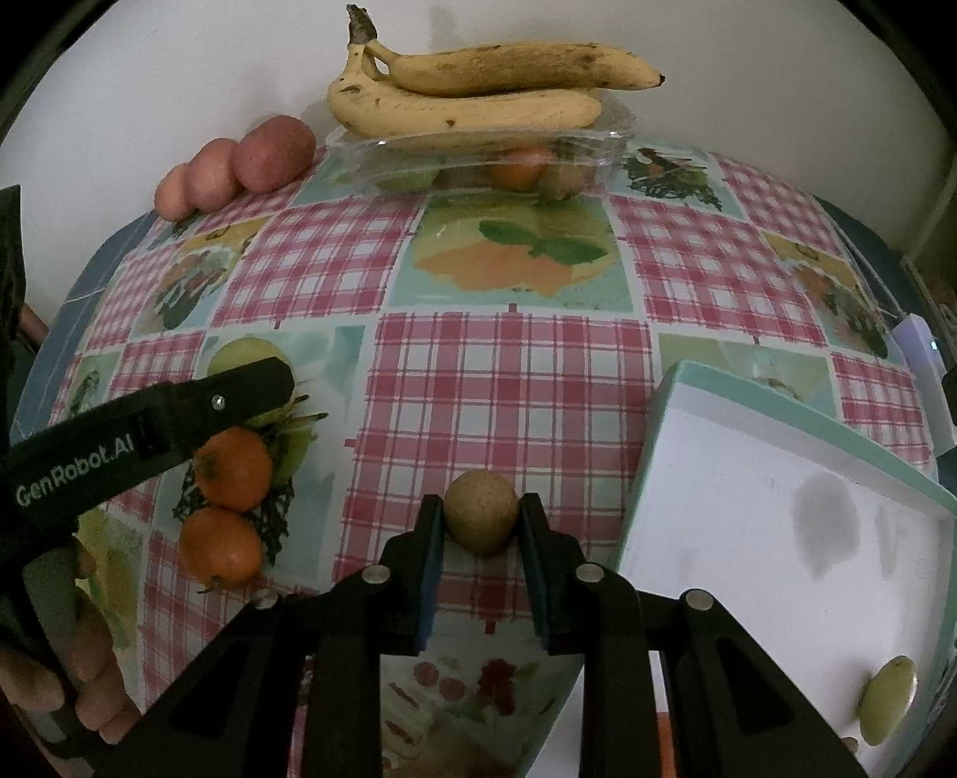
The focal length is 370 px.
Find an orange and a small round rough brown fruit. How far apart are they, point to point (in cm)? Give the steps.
Orange: pixel (234, 463), depth ≈ 11.6 cm
Small round rough brown fruit: pixel (479, 498), depth ≈ 10.7 cm
Offset in the image plane ≈ 9.3 cm
Depth offset = 11.6 - 10.7 = 0.9 cm
Total distance = sqrt(offset in the image plane^2 + depth offset^2) = sqrt(9.3^2 + 0.9^2) = 9.3 cm
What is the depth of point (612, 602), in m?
0.064
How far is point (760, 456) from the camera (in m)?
0.122
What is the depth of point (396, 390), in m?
0.152
